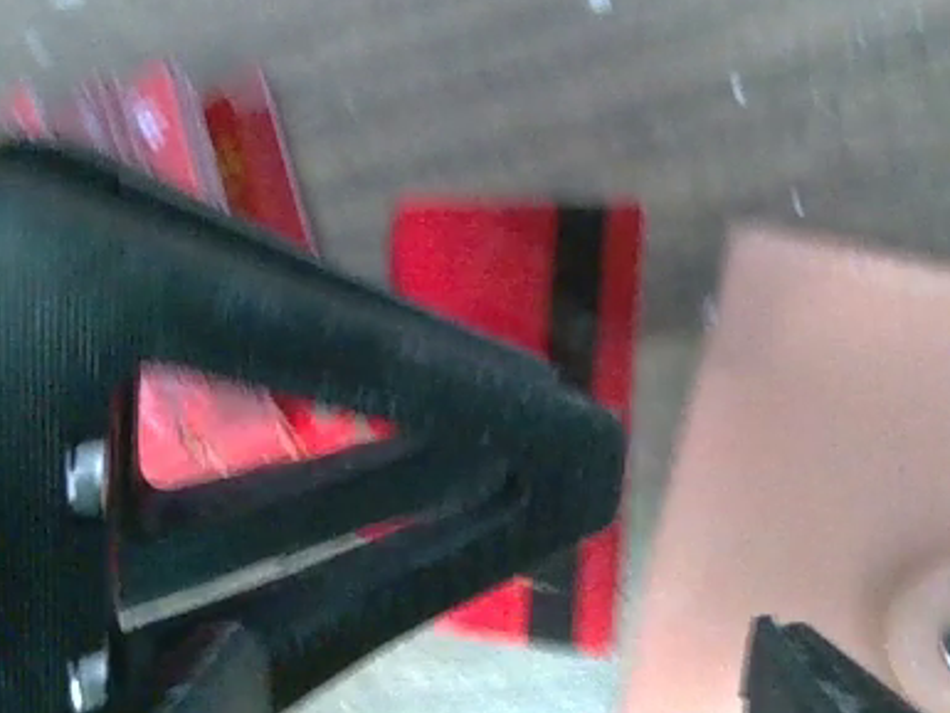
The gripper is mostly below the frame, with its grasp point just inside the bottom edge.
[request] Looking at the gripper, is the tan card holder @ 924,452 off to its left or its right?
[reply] From what I can see, right.
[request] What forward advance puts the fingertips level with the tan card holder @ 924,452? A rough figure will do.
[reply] Roughly 6 centimetres.
